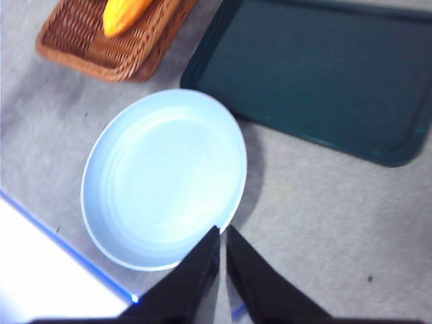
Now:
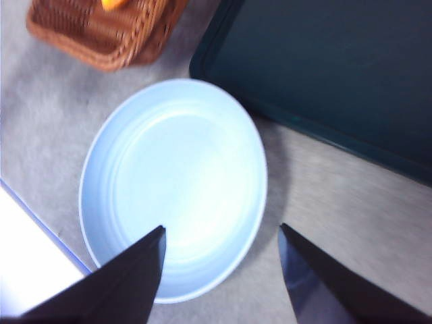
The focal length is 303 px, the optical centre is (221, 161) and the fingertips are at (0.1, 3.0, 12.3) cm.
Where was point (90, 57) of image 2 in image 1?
[97, 71]
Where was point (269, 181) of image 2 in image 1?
[248, 168]
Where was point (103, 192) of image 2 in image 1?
[102, 188]
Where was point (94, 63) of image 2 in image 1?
[99, 76]
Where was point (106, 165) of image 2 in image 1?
[105, 166]
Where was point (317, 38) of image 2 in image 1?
[282, 58]
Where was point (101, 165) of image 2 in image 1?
[100, 165]
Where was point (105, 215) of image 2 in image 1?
[105, 207]
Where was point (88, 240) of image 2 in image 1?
[91, 229]
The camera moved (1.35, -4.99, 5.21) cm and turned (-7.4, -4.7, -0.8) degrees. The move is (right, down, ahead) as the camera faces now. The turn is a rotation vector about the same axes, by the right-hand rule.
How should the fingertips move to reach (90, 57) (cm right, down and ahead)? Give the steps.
In image 1: (97, 71)
Lens distortion: small
Without the rotation = (97, 71) rotated by (7.4, 4.7, 0.8) degrees = (122, 28)
Parallax in x = 122 - 90 = 32 px
Pixels from centre = 122 - 221 = -99 px
Depth = (focal length * move right - pixels from centre * move ahead) / parallax = (303 * 1.35 - (-99) * 5.21) / 32 = (409.05 - (-515.79)) / 32 = 924.84 / 32 = 28.9 cm
Right of the camera: about -12.3 cm
Down from the camera: about -9.8 cm
From the fingertips = (right, down, depth) - fingertips = (-12.3, -9.8, 28.9) - (0.1, 3.0, 12.3) = (-12.4, -12.8, 16.6) cm
Would closing now pinch that exact spot? no
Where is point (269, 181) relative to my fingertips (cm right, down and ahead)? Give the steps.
In image 1: (248, 168)
Lens distortion: small
Without the rotation = (248, 168) rotated by (7.4, 4.7, 0.8) degrees = (274, 129)
Parallax in y = 129 - 181 = -52 px
Pixels from centre = 129 - 161 = -32 px
Depth = (focal length * move down - pixels from centre * move ahead) / parallax = (303 * (-4.99) - (-32) * 5.21) / (-52) = (-1511.97 - (-166.72)) / (-52) = -1345.25 / (-52) = 25.9 cm
Right of the camera = (x - centre x) * depth / focal length = (269 - 221) * 25.9 / 303 = 4.1 cm
Down from the camera = (y - centre y) * depth / focal length = (181 - 161) * 25.9 / 303 = 1.7 cm
From the fingertips = (right, down, depth) - fingertips = (4.1, 1.7, 25.9) - (0.1, 3.0, 12.3) = (4.0, -1.3, 13.6) cm
Would closing now pinch that exact spot? no
